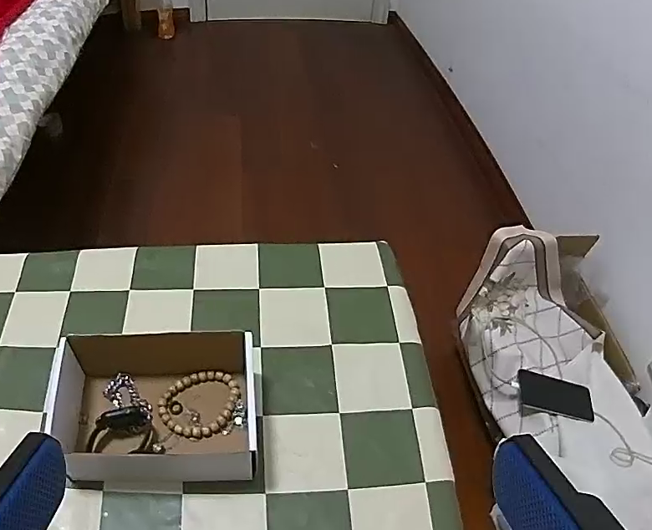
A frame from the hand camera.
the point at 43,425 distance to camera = 43.8 cm.
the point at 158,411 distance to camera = 46.3 cm.
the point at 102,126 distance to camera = 152.8 cm.
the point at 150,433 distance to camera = 43.7 cm.
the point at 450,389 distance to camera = 102.3 cm.
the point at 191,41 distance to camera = 201.4 cm.
